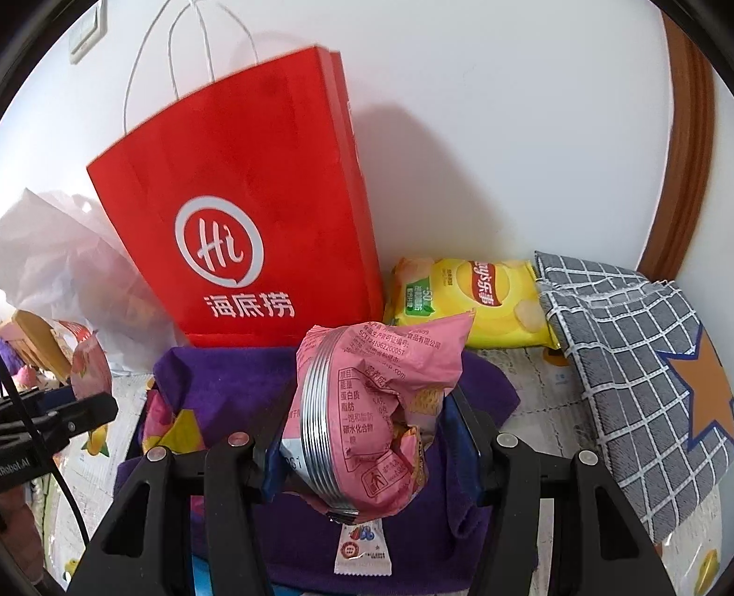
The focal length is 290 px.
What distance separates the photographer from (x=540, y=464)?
0.194 ft

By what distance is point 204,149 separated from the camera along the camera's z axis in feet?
0.481

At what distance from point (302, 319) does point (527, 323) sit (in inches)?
8.57

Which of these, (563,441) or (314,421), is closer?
(314,421)

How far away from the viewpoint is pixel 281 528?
169mm

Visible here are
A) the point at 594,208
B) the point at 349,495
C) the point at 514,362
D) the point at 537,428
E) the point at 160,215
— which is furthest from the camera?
the point at 594,208

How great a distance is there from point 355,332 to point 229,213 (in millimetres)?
144

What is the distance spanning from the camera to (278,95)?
12.4 cm

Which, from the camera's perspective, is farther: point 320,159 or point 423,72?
point 423,72

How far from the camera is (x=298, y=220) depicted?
18.3 centimetres

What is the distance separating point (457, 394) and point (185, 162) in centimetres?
21.0

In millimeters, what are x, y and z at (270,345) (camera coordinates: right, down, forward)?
(-97, 48, 278)

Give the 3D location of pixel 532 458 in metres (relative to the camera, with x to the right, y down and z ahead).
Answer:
(0.046, 0.045, 0.062)

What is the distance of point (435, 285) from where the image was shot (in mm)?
286

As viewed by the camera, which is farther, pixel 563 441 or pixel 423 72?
pixel 423 72

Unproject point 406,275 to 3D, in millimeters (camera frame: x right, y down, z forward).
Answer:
(42, -24, 301)

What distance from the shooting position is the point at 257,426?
0.261 feet

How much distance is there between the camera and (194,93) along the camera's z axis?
0.389 feet

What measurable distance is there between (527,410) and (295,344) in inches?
8.98

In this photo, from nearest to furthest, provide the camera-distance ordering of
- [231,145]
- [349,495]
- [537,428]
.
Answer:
[349,495] → [231,145] → [537,428]

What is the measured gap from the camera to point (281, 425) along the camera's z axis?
8.1 centimetres

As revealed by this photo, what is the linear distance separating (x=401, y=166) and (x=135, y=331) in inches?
14.16

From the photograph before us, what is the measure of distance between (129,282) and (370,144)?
0.318m
